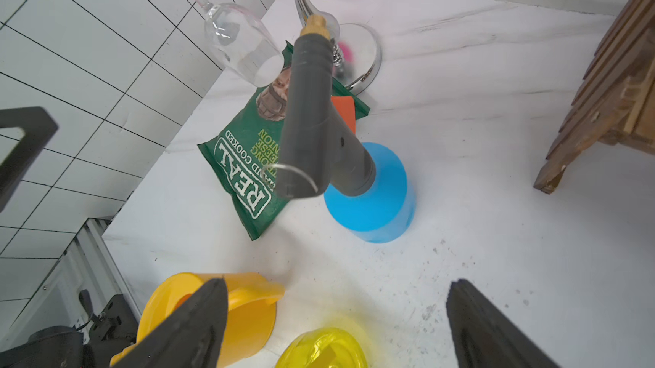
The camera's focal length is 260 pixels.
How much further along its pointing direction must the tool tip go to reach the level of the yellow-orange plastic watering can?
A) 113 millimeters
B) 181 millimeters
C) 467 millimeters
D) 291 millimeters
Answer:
A
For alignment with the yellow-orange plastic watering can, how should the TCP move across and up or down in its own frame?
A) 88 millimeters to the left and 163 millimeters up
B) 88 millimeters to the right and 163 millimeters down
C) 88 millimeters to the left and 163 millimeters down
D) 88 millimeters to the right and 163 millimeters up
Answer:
C
